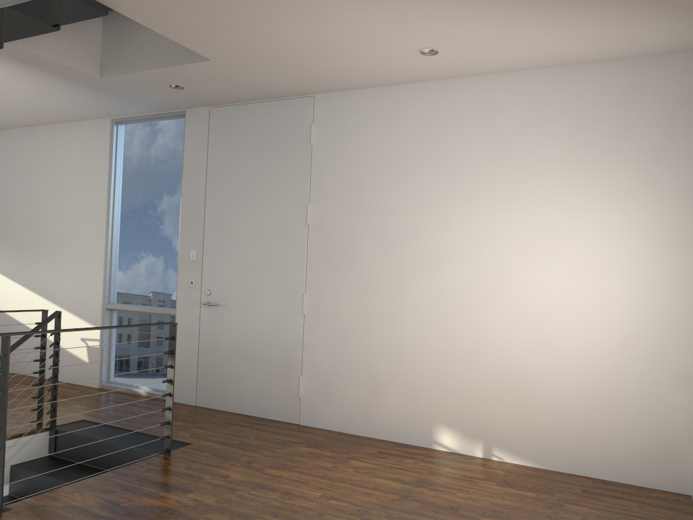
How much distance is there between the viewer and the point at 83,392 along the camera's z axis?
15.4 feet

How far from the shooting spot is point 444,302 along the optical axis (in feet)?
11.6

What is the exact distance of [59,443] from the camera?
11.8 ft

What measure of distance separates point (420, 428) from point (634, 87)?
2.22m

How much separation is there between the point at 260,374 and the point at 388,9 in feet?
8.17

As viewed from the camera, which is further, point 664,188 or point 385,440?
point 385,440

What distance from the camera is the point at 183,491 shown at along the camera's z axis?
2695mm

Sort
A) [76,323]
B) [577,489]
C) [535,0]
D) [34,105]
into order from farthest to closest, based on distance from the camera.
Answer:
1. [76,323]
2. [34,105]
3. [577,489]
4. [535,0]

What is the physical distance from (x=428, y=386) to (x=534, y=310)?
2.54 feet

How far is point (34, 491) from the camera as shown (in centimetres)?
333

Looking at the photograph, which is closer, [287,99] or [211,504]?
[211,504]

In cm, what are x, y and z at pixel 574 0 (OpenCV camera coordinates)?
(96, -116, 252)

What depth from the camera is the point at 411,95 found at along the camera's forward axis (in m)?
3.67

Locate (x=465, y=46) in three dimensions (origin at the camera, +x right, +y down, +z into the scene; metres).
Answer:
(0.61, -1.17, 3.06)

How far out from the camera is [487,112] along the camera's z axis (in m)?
3.46

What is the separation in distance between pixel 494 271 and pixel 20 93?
3.54m

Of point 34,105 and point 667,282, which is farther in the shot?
point 34,105

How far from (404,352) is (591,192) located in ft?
4.58

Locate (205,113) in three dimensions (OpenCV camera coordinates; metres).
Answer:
(-1.04, -1.20, 4.42)

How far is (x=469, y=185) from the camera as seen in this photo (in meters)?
3.49

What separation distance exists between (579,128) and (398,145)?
105 centimetres

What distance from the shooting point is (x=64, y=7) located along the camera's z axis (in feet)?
8.95

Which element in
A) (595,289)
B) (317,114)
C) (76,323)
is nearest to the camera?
(595,289)
